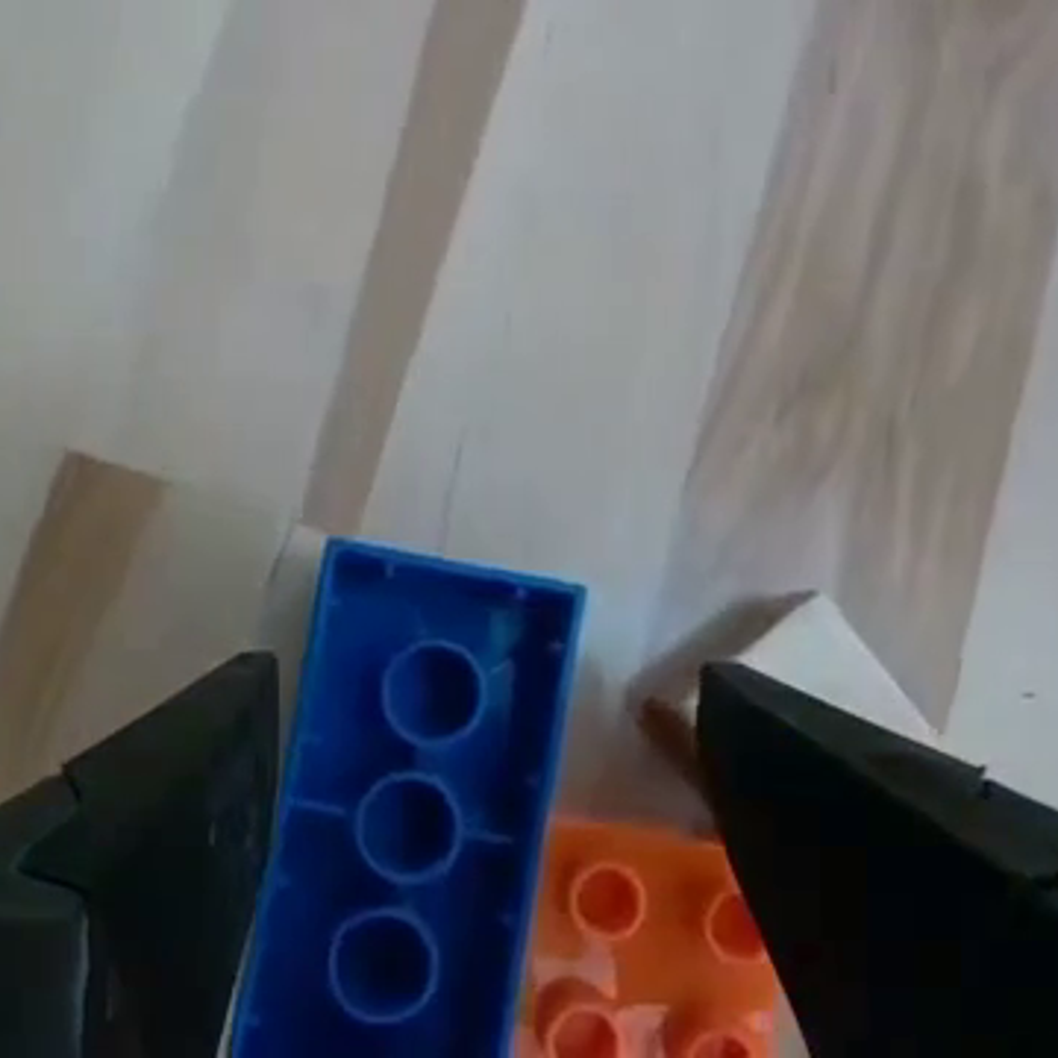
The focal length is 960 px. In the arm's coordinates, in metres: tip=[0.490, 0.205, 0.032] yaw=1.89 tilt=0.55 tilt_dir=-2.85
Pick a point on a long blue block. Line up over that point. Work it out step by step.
Long blue block: at (392, 921)
Where the gripper would land: (498, 700)
Gap right in the image ≈ -0.012 m
Gap up in the image ≈ -0.024 m
Image right, in the arm's axes = (cos(yaw), sin(yaw)) = (cos(1.89), sin(1.89)) = (-0.314, 0.949)
Image up, in the arm's axes = (-sin(yaw), cos(yaw)) = (-0.949, -0.314)
Move = gap right × image right + gap up × image up = -0.012 × (-0.314, 0.949) + (-0.024) × (-0.949, -0.314) = (0.027, -0.004) m
Target = tip + move = (0.490, 0.205) + (0.027, -0.004) = (0.517, 0.201) m
Length of the move = √(0.027² + (-0.004)²) = 0.027 m
Lined up before the move (within 0.02 m)? 0.027 ≥ 0.02, so no
